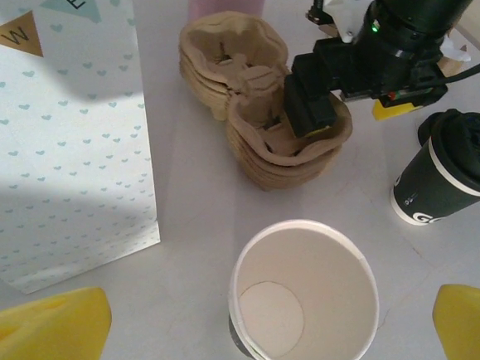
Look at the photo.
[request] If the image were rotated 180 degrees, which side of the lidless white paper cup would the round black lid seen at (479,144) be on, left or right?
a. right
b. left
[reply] b
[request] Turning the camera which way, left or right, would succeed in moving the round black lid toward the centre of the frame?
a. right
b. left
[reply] a
